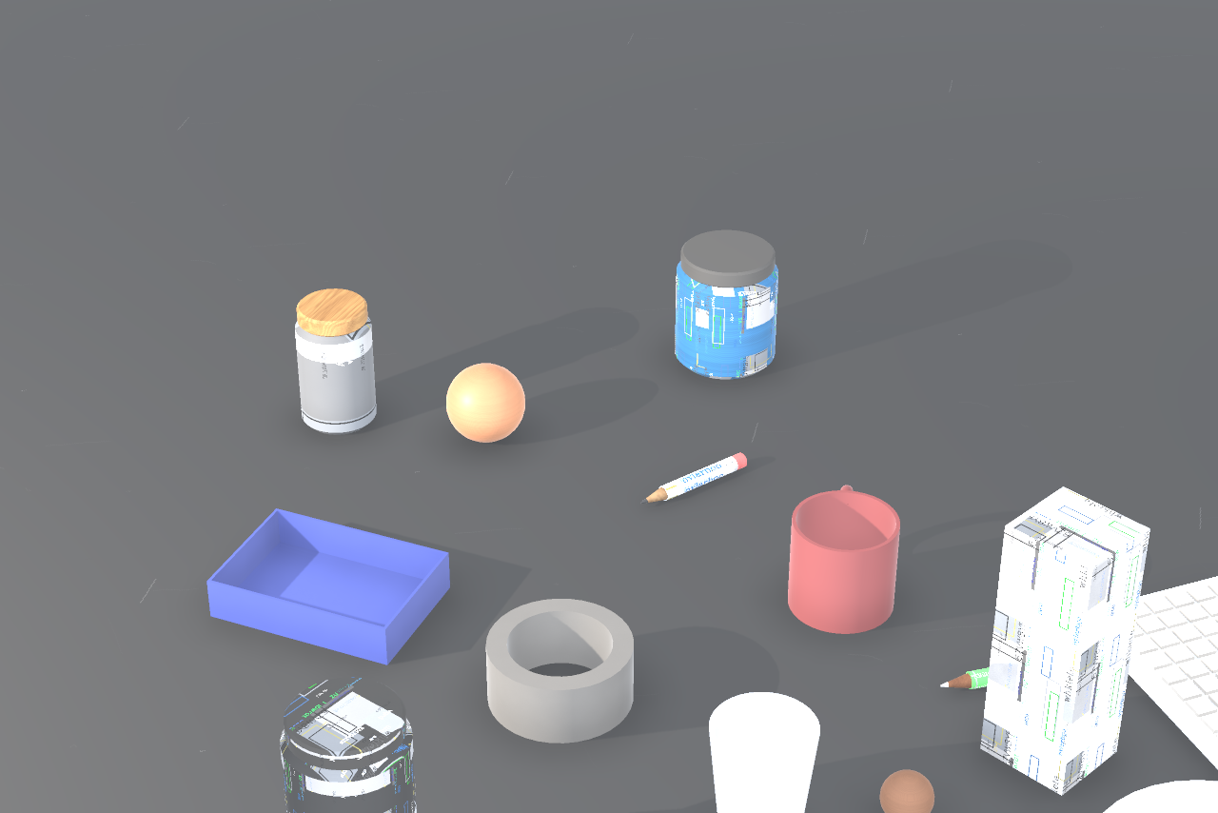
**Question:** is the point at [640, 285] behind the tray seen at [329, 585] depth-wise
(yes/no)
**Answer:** Yes

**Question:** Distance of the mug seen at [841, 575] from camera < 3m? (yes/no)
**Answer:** Yes

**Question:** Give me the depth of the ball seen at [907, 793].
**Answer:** Approx. 1.58m

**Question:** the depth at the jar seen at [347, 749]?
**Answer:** Approx. 1.44m

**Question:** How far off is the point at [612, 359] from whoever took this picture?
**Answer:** Approx. 2.11m

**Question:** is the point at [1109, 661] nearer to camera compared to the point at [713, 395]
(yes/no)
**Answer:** Yes

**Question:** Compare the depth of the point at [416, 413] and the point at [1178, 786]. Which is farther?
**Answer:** The point at [416, 413]

